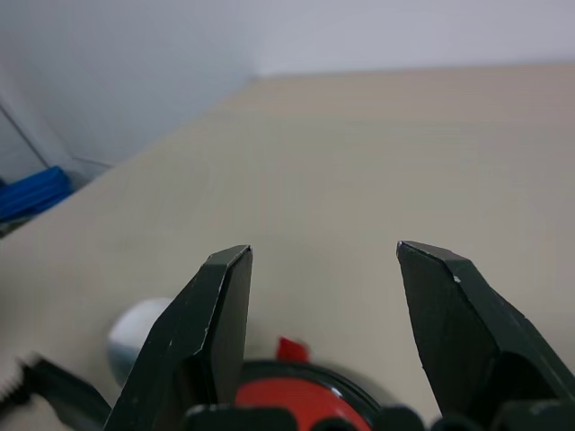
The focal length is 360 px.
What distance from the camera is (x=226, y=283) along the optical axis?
7.4 cm

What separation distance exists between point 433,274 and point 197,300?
52 millimetres

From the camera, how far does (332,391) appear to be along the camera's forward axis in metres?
0.205

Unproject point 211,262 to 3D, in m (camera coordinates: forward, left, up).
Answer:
(0.081, 0.016, -0.010)

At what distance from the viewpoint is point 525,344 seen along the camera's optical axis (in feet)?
0.198

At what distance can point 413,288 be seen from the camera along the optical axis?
0.297 ft

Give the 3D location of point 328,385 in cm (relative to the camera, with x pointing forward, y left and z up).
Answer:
(20.8, -2.7, -9.9)

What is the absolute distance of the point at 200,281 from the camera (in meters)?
0.075

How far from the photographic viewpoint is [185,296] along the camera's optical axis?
0.071 meters

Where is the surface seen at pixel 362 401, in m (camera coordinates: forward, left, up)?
(0.197, -0.044, -0.103)

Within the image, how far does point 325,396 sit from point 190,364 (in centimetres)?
17.0

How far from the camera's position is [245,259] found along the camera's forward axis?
0.091 metres

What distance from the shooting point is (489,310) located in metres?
0.065

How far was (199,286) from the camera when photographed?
7.3 centimetres
